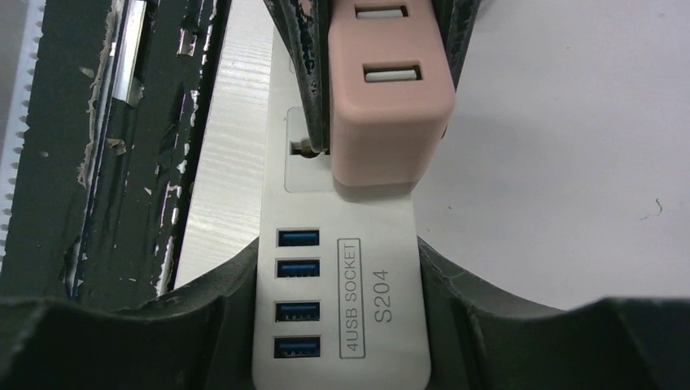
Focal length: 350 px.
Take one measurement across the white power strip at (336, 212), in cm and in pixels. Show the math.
Actual span ≈ 4.7 cm
Opposite edges: (261, 212), (412, 212)
Apparent span = 412 − 261 = 151 px
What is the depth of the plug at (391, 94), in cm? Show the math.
Actual span ≈ 2.5 cm
Opposite edges: (331, 94), (454, 94)
Apparent span = 454 − 331 = 123 px
Distance from the camera = focal length × actual span / apparent span = 350 × 2.5 / 123 = 7.1 cm
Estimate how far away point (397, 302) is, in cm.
10.1
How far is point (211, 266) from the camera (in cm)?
23.9
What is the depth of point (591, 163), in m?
0.230
